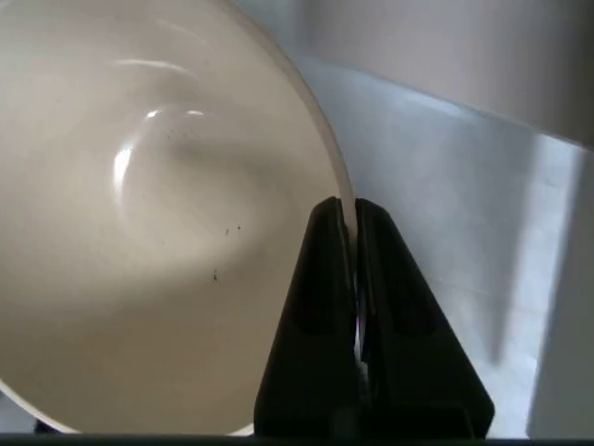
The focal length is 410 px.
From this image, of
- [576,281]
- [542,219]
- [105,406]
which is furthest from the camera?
[542,219]

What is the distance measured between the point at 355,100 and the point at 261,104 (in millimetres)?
502

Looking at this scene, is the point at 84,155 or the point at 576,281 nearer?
the point at 84,155

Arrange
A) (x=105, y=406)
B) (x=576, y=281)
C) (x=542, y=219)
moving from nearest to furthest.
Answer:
1. (x=105, y=406)
2. (x=576, y=281)
3. (x=542, y=219)

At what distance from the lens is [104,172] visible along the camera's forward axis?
18.3cm

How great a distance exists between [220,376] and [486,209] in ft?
1.91

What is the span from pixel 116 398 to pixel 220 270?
0.204 ft

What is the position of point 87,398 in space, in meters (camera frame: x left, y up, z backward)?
(0.076, -0.063, -0.150)

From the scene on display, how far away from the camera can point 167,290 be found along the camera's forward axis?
0.604 ft

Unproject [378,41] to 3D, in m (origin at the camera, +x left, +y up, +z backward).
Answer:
(-0.101, 0.227, -0.503)

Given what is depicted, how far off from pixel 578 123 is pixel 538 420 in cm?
39.2

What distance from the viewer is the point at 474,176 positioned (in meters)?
0.63

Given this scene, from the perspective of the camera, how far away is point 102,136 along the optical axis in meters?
0.18

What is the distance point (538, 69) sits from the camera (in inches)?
19.40

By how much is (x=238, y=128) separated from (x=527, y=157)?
594 mm

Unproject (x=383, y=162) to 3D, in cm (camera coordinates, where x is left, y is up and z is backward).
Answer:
(-13.5, 9.5, -63.3)

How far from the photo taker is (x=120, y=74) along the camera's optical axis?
0.16 meters

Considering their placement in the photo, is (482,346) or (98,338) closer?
(98,338)

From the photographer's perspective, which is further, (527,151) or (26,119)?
(527,151)

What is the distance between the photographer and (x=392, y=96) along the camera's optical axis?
0.62 m

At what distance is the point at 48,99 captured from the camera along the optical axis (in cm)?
16.2

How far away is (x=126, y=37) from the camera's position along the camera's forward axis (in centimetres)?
15.1

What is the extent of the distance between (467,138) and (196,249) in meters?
0.55
